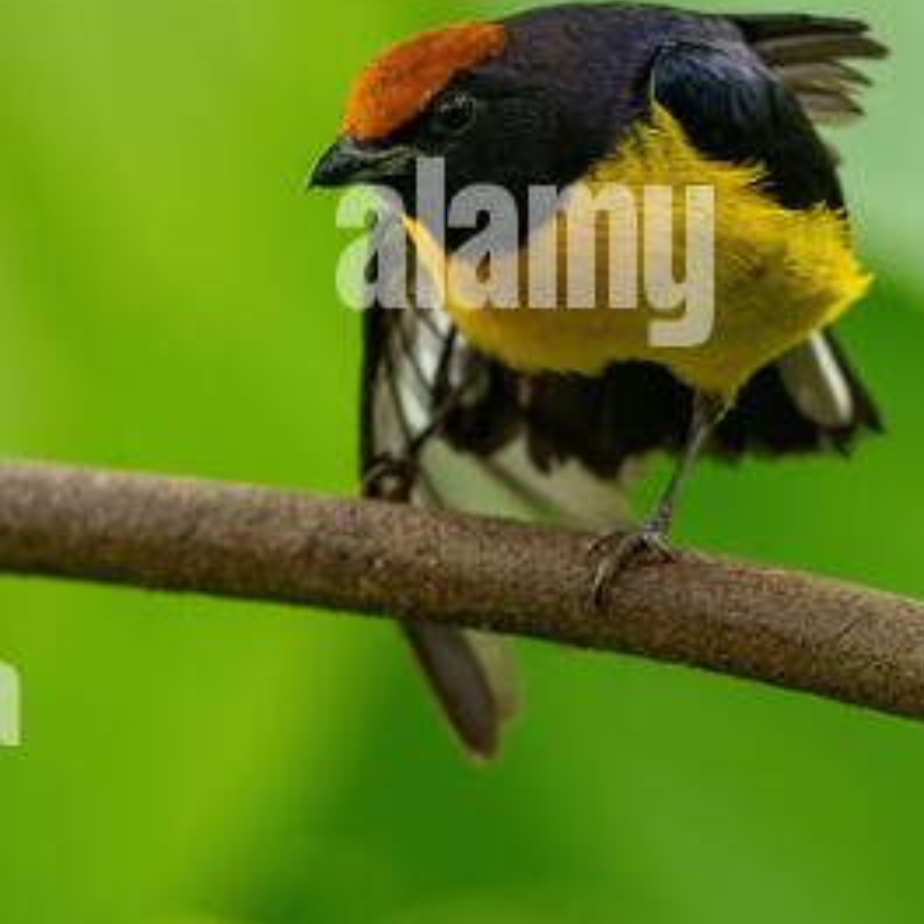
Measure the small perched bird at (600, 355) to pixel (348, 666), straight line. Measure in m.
0.048
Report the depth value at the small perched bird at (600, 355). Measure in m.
0.391
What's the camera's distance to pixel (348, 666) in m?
0.367
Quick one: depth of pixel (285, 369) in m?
0.364
